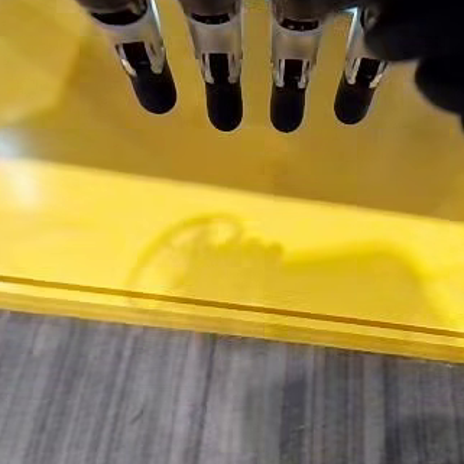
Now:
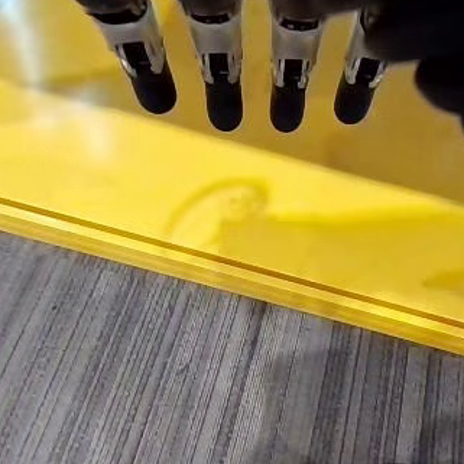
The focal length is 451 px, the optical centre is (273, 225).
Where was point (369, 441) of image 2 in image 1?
[336, 457]
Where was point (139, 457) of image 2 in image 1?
out of view
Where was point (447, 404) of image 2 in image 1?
[407, 406]
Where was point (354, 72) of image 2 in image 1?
on the gripper
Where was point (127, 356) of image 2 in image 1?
[77, 411]
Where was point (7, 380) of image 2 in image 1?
out of view
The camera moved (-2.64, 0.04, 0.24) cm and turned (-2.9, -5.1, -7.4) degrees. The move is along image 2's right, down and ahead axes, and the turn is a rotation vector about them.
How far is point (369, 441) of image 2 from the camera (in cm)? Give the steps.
Match in image 1: (336, 457)
Lens distortion: small
With the camera's turn undone = (336, 457) rotated by (2.9, 5.1, 7.4) degrees = (346, 440)
Parallax in x = 346 - 369 = -23 px
Pixels from centre = 346 - 273 = 73 px
Depth = (focal length × move right - pixels from centre × move ahead) / parallax = (451 × (-2.64) - 73 × 0.24) / (-23) = (-1190.64 - 17.52) / (-23) = -1208.16 / (-23) = 52.5 cm
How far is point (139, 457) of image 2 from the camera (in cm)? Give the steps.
Match in image 1: out of view, so can't triangulate
Depth ≈ 53.0 cm
